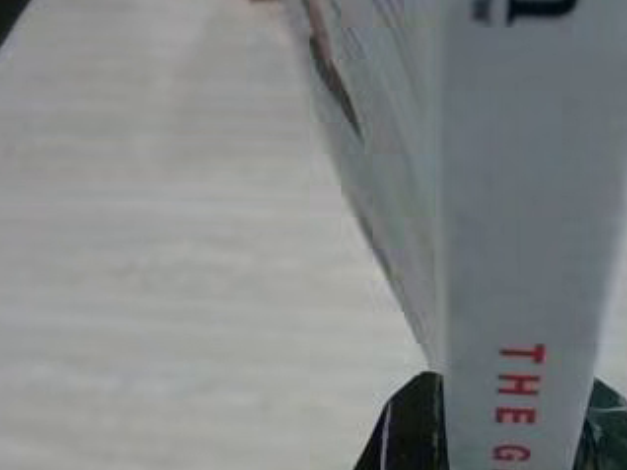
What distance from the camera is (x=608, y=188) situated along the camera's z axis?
0.05m

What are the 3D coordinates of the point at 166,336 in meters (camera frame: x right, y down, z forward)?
(-0.159, 0.113, 0.922)

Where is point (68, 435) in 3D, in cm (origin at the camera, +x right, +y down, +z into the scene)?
(-24.5, 20.4, 85.4)

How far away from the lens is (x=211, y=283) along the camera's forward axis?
38.01 inches

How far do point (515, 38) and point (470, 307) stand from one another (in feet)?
0.07

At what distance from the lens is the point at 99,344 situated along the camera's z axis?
0.92m

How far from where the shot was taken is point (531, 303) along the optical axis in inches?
2.34

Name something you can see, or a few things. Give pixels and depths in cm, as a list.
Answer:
- white book [493,133]: 5.4 cm

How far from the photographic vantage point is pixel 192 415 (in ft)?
2.80

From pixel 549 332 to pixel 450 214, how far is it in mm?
13

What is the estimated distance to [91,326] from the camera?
0.94m

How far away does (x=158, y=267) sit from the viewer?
0.99 meters

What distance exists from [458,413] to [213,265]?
0.92 meters

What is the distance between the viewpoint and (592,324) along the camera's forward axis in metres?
0.06
